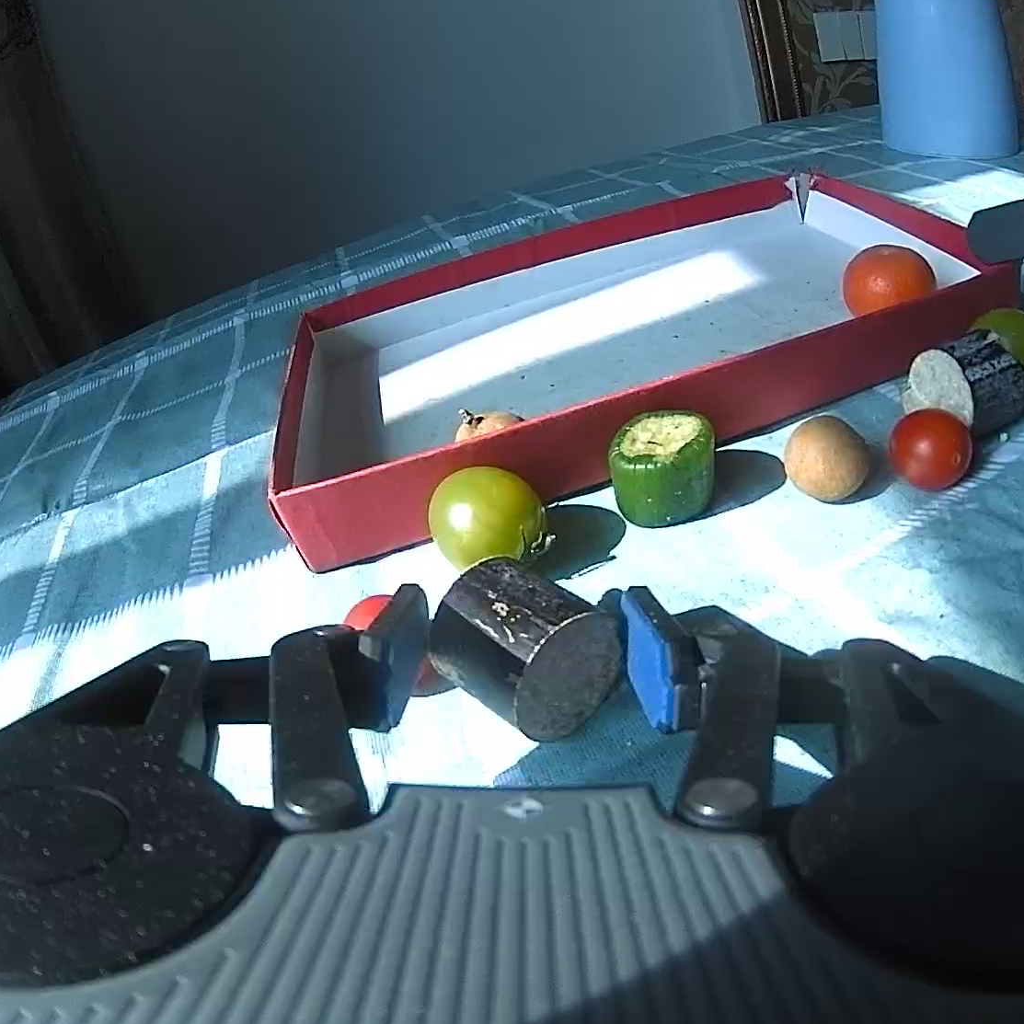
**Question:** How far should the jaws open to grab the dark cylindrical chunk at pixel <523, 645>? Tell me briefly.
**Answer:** 0.029 metres wide.

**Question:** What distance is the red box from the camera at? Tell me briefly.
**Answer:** It's roughly 0.329 metres from the lens.

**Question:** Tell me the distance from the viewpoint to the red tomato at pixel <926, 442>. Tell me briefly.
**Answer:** Maybe 0.179 metres.

